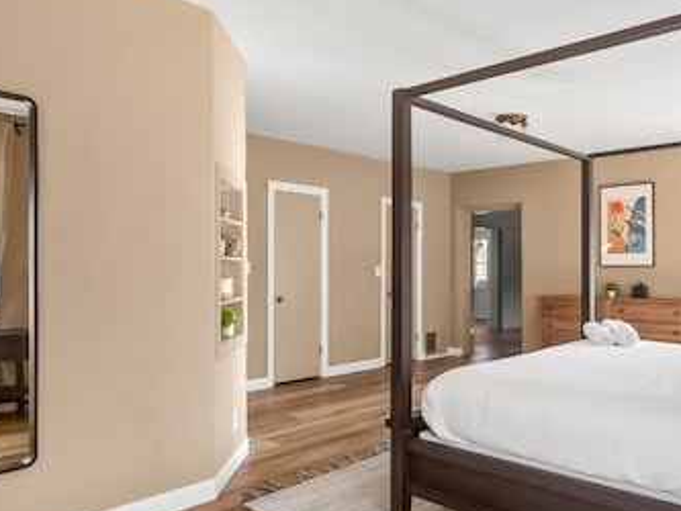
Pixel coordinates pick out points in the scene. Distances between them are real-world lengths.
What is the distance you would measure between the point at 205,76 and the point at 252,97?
5.03 ft

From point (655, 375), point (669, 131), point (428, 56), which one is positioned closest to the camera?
point (655, 375)

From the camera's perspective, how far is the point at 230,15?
328cm

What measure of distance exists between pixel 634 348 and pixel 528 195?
160 inches

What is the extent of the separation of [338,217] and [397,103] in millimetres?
4005

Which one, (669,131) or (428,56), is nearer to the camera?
(428,56)

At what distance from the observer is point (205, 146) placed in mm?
3252

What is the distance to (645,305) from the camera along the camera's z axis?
5616 mm

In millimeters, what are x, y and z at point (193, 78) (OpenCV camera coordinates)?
(-726, -903, 3204)

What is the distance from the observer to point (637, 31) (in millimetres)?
1974

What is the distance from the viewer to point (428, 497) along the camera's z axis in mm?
2599

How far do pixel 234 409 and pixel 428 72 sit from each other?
8.35ft

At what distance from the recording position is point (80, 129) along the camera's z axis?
285 cm

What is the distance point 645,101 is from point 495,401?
10.2 ft

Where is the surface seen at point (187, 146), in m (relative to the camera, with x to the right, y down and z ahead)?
(-0.76, -0.55, 3.19)

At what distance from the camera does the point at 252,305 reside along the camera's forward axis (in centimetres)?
593

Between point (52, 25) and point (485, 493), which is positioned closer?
point (485, 493)

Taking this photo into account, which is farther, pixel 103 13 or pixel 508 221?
pixel 508 221

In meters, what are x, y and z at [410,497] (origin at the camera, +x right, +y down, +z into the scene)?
(0.34, 1.14, 2.71)

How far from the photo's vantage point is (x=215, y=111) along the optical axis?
331 cm

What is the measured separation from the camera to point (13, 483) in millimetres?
2632

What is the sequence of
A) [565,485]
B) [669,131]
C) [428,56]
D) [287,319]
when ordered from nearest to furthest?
[565,485], [428,56], [669,131], [287,319]

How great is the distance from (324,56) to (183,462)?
2.49 meters
